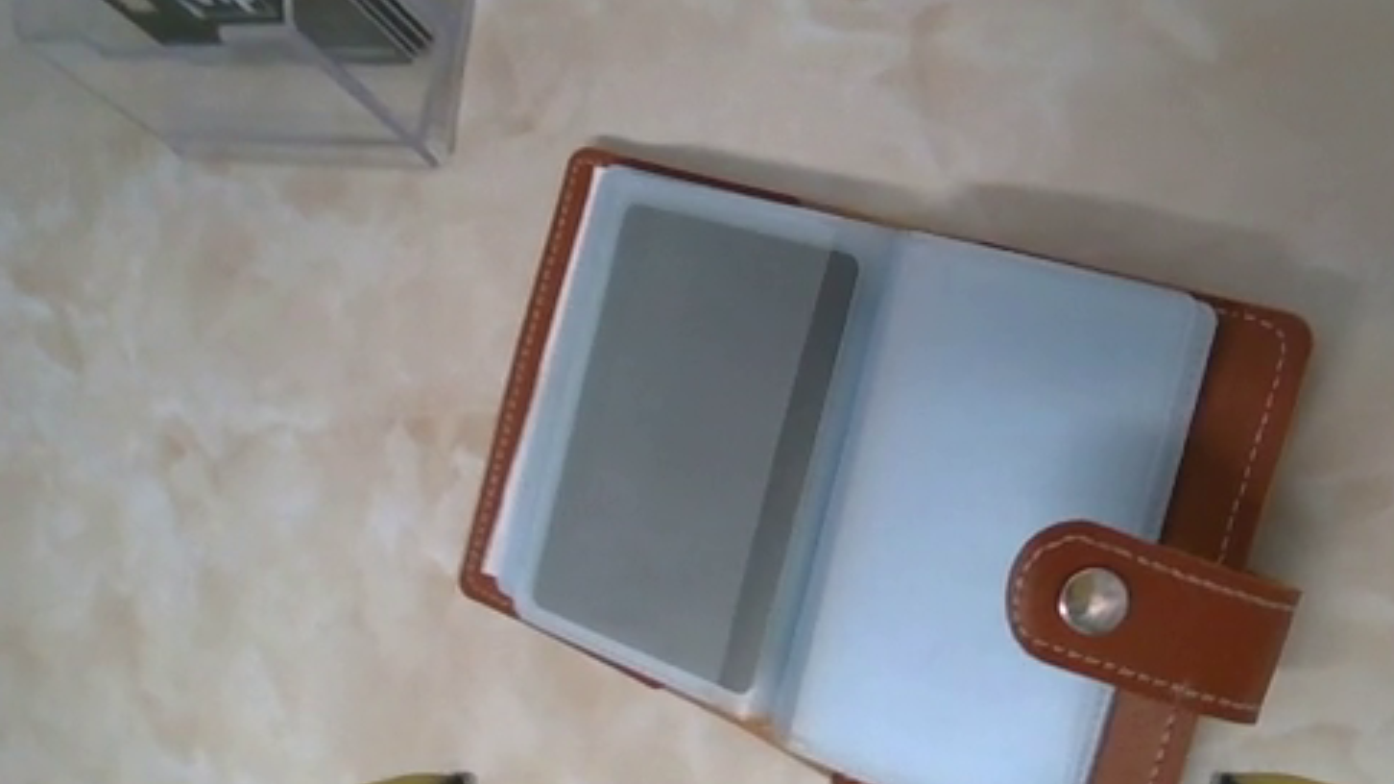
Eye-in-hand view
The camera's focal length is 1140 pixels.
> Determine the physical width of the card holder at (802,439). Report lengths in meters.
0.10
